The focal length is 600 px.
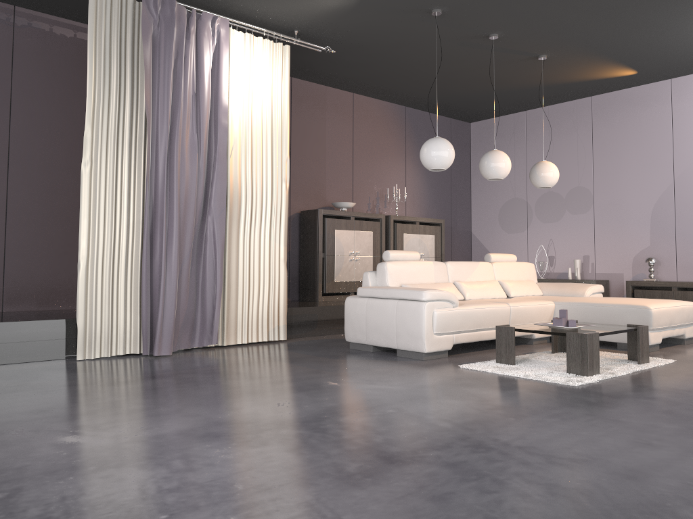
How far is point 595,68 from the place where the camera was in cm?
690

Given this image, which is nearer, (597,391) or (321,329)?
(597,391)

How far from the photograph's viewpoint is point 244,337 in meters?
5.34

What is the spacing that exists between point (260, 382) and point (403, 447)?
1483 millimetres

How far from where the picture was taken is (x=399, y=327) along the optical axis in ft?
15.3

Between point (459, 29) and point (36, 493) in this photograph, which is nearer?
point (36, 493)

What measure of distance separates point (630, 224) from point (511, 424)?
224 inches

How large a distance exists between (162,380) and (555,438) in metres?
2.32

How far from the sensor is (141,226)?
4765mm

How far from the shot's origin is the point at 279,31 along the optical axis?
19.2ft

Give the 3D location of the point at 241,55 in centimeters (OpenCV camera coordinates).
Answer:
(-95, -160, 547)

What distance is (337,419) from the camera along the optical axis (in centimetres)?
275

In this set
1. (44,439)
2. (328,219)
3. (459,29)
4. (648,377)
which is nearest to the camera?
(44,439)

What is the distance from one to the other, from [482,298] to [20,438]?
4242 mm

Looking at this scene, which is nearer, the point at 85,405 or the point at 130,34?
the point at 85,405

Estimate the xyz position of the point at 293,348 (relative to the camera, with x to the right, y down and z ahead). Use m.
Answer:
(-0.46, 1.02, 5.16)

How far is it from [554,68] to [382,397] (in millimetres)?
5102

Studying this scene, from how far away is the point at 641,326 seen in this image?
434 cm

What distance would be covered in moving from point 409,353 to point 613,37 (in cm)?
384

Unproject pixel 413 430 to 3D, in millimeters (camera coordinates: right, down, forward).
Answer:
(288, 865, 2586)

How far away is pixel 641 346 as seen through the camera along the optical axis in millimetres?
4324

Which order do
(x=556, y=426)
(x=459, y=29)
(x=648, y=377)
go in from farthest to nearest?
(x=459, y=29)
(x=648, y=377)
(x=556, y=426)

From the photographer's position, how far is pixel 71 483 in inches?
76.0
